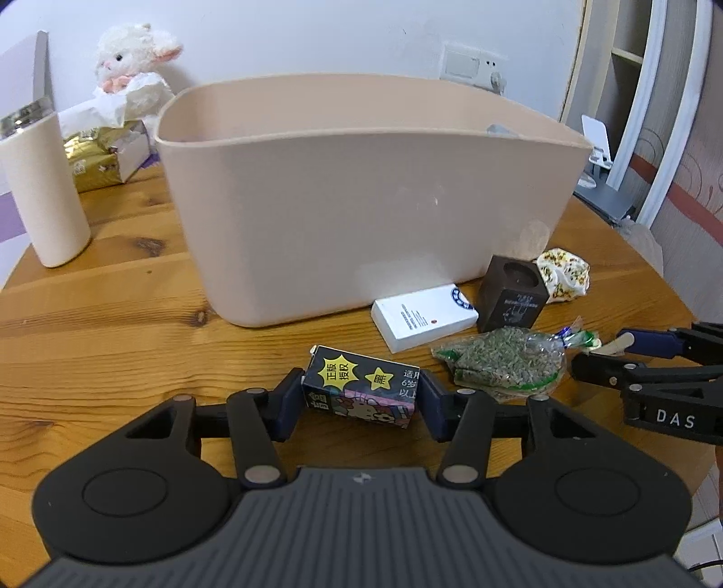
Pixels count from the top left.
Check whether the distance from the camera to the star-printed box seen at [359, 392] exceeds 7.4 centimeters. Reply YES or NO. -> YES
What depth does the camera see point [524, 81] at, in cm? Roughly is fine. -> approximately 61 centimeters
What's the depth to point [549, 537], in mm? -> approximately 38 millimeters
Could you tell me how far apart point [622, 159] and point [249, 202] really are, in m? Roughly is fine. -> approximately 0.88 meters
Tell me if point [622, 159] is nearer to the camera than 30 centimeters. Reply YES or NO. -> NO
